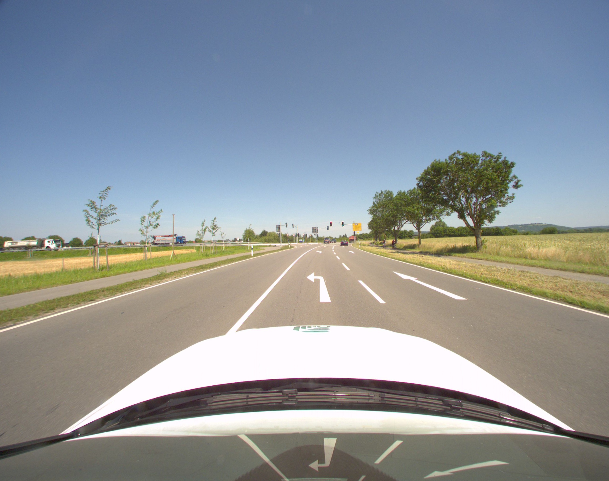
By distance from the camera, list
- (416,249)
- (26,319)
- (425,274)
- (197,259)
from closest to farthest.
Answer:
(26,319)
(425,274)
(197,259)
(416,249)

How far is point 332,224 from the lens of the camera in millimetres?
60519

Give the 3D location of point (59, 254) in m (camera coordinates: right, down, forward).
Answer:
(-67.57, 4.10, 61.73)

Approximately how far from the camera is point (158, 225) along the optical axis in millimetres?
25173

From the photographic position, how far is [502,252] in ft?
60.5

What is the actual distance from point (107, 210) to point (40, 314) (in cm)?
1319

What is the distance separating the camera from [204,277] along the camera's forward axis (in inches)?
381

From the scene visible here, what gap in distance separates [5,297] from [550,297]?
1722 centimetres

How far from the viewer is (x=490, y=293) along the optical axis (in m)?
6.27

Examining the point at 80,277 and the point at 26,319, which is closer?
the point at 26,319

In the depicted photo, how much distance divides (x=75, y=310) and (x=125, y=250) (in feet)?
243

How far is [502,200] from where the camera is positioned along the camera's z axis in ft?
63.2

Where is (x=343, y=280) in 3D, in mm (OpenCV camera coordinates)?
(1278, 1506, 8481)

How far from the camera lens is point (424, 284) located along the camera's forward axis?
7493 millimetres

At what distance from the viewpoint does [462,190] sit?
1991cm

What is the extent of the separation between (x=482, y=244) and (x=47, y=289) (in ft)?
93.9

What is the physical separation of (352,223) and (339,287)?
53.7 metres

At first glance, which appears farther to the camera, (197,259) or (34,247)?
(34,247)

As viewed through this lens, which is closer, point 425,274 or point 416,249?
point 425,274

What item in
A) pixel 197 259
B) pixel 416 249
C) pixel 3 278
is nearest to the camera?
pixel 3 278

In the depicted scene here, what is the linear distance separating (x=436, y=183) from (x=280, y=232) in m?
39.4

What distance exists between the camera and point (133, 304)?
5578 millimetres

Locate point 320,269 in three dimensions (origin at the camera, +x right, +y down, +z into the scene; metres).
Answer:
(0.61, 1.52, 11.62)
